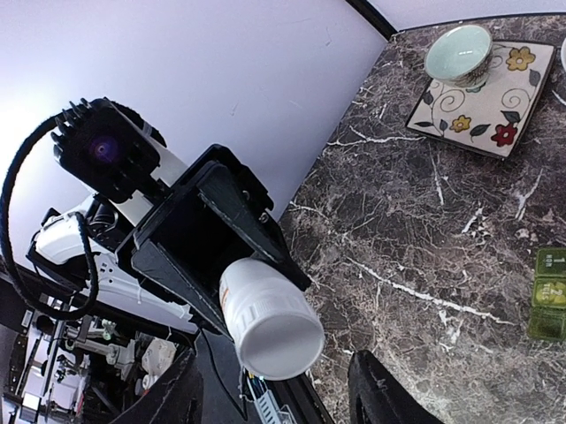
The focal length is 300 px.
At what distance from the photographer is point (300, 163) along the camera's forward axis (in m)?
0.733

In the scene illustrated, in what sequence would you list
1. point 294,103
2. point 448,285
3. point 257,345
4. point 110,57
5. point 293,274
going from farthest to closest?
point 294,103 → point 110,57 → point 448,285 → point 293,274 → point 257,345

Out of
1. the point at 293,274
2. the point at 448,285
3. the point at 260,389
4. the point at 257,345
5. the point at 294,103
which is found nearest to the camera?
the point at 257,345

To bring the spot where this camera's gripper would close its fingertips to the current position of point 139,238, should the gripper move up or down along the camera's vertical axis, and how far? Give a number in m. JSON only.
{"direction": "up", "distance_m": 0.037}

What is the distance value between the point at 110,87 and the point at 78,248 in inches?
14.86

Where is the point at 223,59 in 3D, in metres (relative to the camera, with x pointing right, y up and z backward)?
(-0.112, 0.335, -0.599)

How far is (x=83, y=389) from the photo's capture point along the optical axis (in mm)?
2539

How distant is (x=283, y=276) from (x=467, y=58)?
0.457m

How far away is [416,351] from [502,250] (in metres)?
0.151

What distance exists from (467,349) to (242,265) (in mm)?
276

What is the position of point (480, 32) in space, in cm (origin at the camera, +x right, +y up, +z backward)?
(29.8, 26.2, -31.4)

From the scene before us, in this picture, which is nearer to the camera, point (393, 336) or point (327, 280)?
point (393, 336)

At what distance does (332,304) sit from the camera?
451 mm

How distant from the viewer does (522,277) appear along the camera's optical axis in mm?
236

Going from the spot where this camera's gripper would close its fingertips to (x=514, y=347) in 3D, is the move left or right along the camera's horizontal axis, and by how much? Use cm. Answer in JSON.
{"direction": "right", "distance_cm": 23.4}

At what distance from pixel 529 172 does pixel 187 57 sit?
2.103 ft

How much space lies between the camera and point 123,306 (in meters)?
0.704

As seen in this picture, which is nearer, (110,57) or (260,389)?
(260,389)

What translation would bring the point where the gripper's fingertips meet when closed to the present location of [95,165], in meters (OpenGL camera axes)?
(-0.081, 0.073, -0.026)

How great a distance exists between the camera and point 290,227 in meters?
0.652

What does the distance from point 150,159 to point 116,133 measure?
0.077ft

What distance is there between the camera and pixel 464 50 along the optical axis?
0.359 metres

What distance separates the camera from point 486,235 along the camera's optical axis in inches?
11.46

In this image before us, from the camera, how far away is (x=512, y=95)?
303 mm

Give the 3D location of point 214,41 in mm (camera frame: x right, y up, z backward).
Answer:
(-131, 374, -579)

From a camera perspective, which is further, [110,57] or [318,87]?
[318,87]

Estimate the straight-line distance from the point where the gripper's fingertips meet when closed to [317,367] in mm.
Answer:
371
